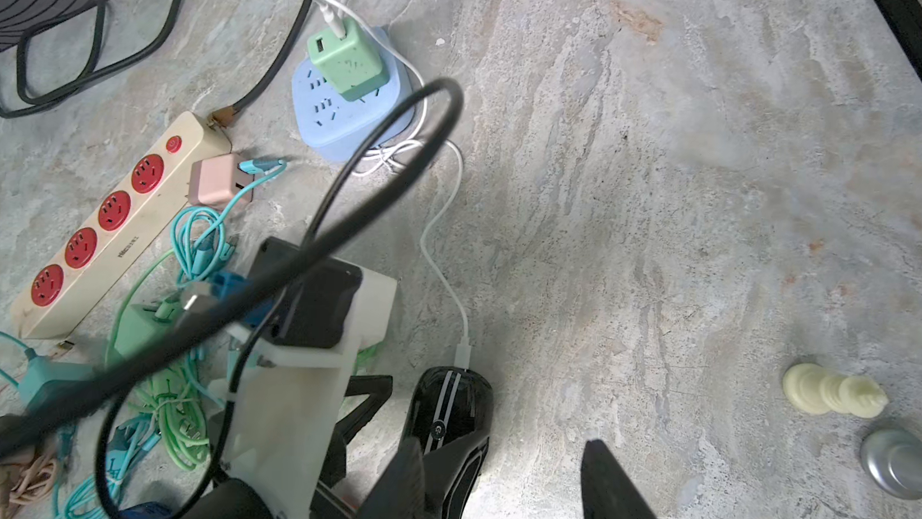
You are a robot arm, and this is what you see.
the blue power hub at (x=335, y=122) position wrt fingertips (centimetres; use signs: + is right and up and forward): (-13.7, +3.3, +26.3)
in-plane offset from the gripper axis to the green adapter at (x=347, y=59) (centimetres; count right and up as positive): (-11.5, +7.8)
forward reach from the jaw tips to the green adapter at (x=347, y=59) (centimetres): 25.0
